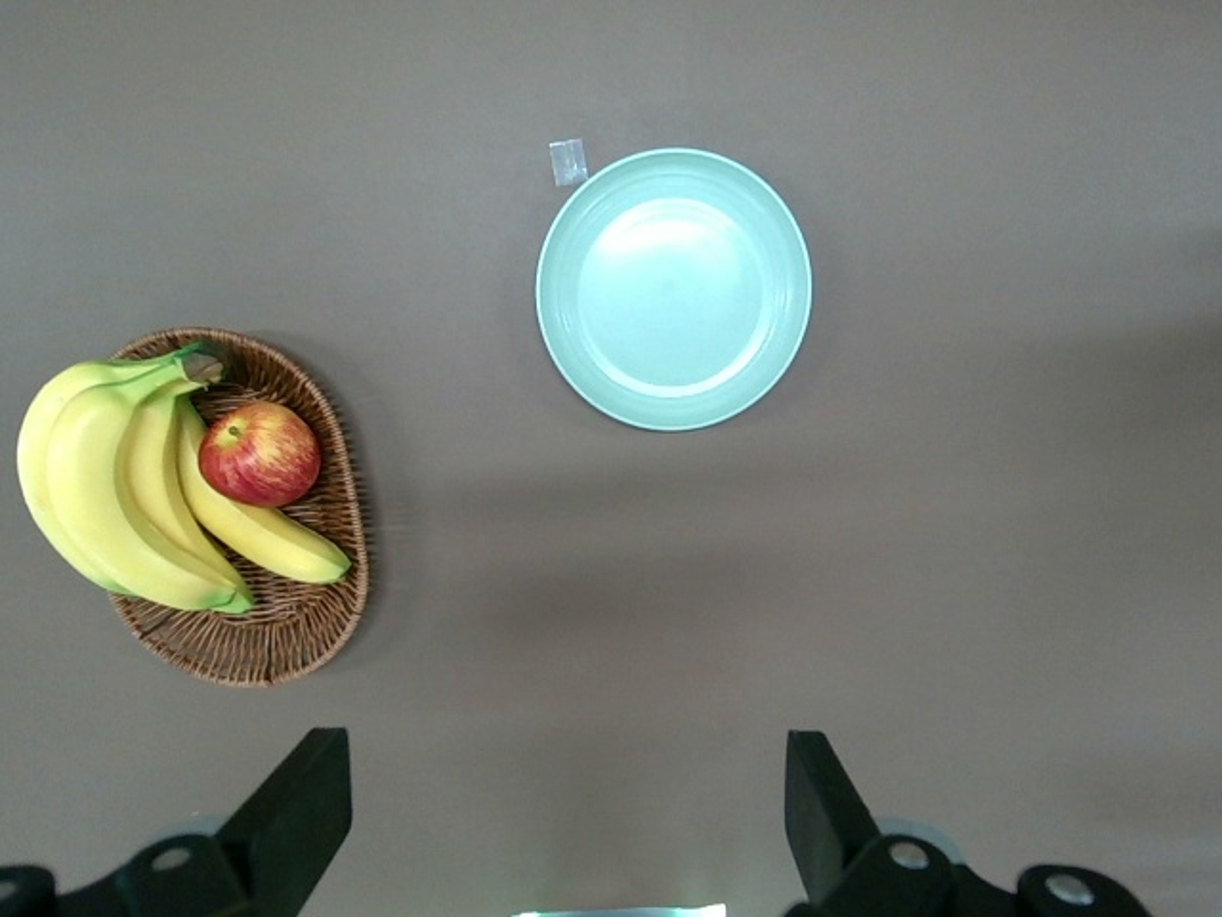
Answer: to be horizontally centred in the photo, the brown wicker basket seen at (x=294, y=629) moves right.
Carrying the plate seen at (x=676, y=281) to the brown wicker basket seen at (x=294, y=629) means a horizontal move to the left in the frame.
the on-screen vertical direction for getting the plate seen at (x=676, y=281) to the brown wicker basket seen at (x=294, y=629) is down
